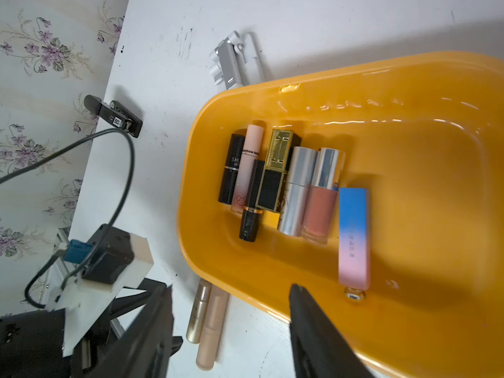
From the fingertips, how far forward (along the gripper axis) is the lipstick seen at column 236, row 142? Roughly is fine. 19 cm
Should the end effector go left or right so it's aligned with the lipstick seen at column 236, row 142? right
